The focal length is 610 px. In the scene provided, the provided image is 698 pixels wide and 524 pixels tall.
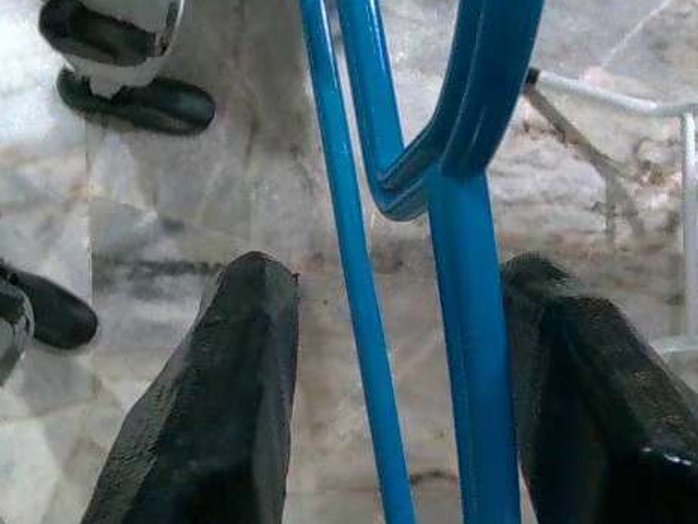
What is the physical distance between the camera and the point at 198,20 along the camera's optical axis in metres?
0.772

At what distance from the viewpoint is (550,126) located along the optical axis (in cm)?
92.0

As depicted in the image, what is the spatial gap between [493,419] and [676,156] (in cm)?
104.8

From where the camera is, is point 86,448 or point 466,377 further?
point 86,448

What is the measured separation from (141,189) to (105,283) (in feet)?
0.390

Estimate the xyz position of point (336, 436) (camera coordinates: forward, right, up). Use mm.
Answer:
(797, -16, -226)

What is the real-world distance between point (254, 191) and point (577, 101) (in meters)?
0.516

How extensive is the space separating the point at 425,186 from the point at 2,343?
446mm

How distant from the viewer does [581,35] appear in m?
0.950

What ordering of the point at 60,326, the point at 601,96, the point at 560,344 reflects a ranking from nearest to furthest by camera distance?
the point at 560,344 < the point at 60,326 < the point at 601,96

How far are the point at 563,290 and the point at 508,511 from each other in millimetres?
30

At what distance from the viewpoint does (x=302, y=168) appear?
801 mm

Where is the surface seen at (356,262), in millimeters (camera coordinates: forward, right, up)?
(178, 2, 0)

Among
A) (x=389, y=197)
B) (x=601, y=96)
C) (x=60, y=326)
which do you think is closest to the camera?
(x=389, y=197)

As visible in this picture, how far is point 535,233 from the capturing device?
2.957 feet

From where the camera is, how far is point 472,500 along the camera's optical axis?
84 mm

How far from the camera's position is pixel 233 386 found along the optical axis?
66mm

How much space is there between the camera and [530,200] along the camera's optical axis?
35.53 inches

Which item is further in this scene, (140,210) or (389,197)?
(140,210)

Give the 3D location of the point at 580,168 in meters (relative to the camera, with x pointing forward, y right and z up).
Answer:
(0.930, 0.349, 0.141)

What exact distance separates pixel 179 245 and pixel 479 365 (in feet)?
2.321

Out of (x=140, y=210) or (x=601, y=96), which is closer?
(x=140, y=210)

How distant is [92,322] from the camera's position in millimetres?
711
